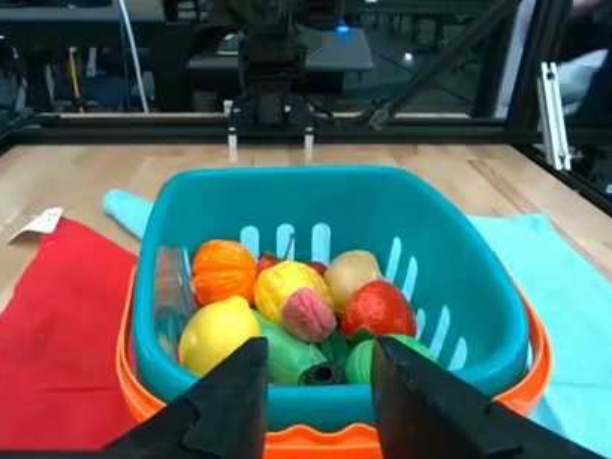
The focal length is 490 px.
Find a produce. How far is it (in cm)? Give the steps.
Pixel: (289, 305)
Edge pixels: (288, 297), (326, 335)
Size in pixels = √((326 - 288)² + (335 - 297)²) = 54 px
True size ≈ 3.0 cm
Depth = focal length × true size / size in pixels = 490 × 3.0 / 54 = 27.2 cm
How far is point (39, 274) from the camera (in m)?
0.386
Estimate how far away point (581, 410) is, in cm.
27.3
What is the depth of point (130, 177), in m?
0.585
